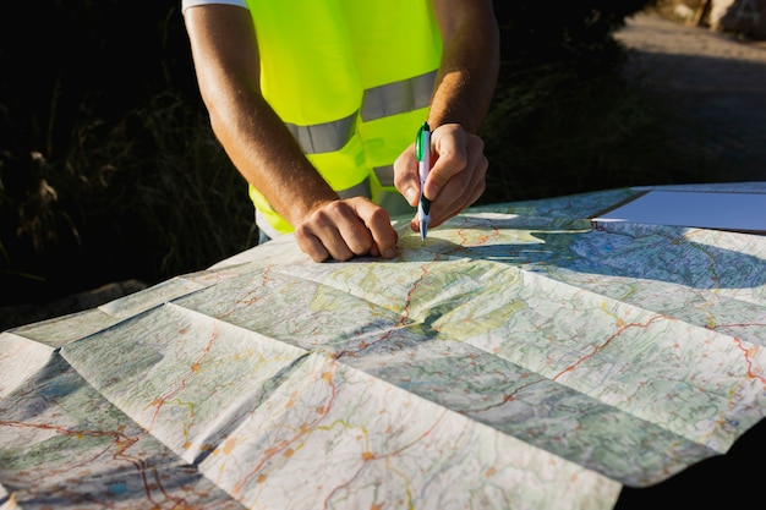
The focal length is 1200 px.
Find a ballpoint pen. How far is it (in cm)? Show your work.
Location: (423, 174)
Edges: (423, 122), (423, 240)
Span in pixels = 240 - 122 = 118 px
Actual span: about 13.3 cm
Distance = focal length * actual span / span in pixels = 1200 * 13.3 / 118 = 135.3 cm
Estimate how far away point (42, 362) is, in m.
1.219
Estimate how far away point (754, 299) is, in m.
1.222
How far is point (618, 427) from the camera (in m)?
1.028
